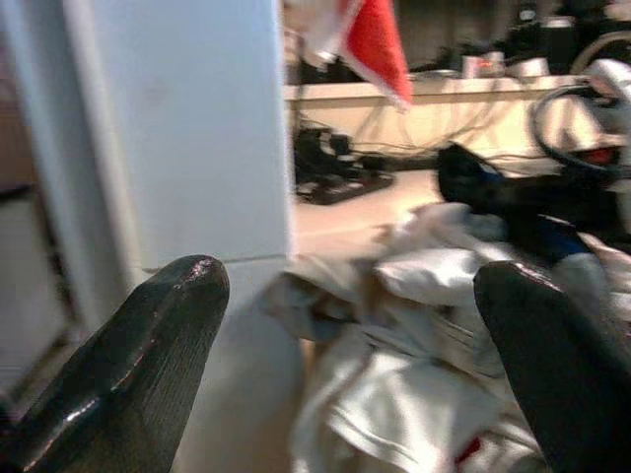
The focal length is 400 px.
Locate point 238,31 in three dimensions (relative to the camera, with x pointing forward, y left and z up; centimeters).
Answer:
(29.2, 6.0, 15.2)

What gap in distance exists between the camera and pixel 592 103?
0.828ft

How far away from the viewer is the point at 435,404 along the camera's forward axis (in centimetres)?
27.7

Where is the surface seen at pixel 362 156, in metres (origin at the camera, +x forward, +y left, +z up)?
(0.823, -0.087, 0.167)

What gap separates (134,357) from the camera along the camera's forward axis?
0.060 m

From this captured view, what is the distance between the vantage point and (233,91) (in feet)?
0.998

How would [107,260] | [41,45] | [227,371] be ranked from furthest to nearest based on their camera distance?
[227,371]
[107,260]
[41,45]

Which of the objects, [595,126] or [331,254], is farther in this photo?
[331,254]

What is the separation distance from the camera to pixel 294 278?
34.9 centimetres

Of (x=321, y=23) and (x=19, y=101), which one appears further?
(x=321, y=23)

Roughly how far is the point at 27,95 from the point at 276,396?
326 millimetres

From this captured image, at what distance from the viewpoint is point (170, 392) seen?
0.232 ft

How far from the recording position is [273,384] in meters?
0.398

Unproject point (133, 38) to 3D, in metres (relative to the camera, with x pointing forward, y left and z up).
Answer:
(0.274, 0.129, 0.137)

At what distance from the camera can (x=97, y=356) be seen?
61 mm

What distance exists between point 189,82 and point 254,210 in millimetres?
110

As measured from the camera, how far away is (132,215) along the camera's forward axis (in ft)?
1.021

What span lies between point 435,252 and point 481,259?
3.3cm

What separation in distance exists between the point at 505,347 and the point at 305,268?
0.829 feet

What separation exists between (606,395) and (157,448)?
0.073m

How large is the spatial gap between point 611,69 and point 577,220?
100 mm

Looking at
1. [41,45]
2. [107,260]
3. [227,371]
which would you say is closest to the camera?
[41,45]
